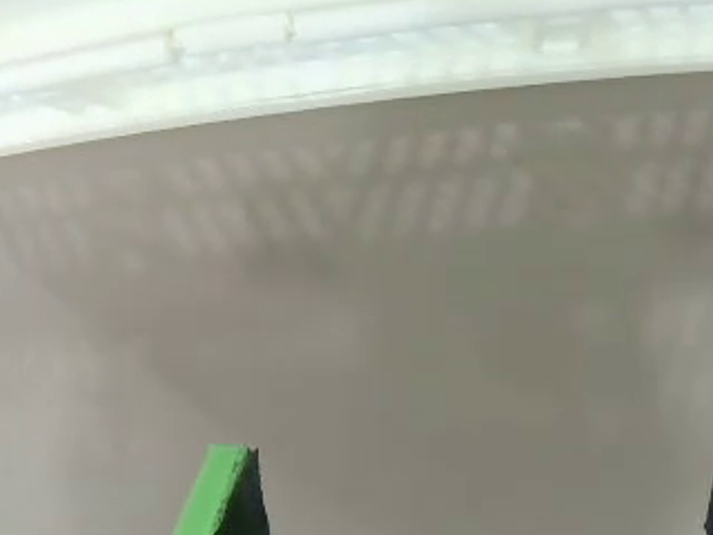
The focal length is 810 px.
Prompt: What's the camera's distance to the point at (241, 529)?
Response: 5.0in

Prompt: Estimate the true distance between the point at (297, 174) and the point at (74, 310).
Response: 3.8in

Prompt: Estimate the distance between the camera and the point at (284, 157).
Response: 10.3in

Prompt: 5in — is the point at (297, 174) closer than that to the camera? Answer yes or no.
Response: No

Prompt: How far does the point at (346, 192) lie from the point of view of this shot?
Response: 10.2in

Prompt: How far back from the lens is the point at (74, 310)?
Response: 11.0in

